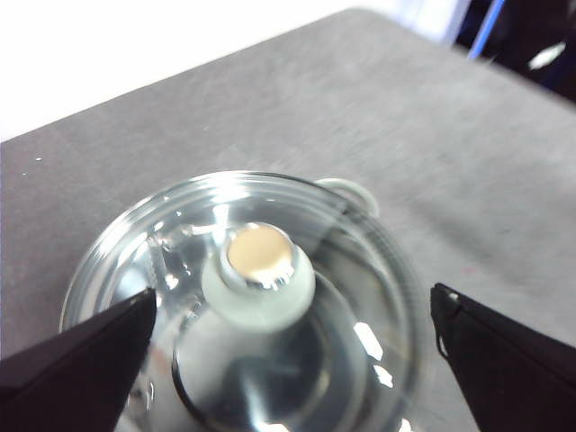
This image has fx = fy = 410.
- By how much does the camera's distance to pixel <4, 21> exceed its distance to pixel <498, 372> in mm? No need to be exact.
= 360
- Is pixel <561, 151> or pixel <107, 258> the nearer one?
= pixel <107, 258>
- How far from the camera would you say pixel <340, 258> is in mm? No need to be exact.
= 362
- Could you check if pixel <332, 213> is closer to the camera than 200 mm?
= no
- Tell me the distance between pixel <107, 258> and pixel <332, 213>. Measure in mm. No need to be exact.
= 181
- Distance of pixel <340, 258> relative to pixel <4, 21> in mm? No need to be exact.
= 459
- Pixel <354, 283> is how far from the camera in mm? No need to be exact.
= 360
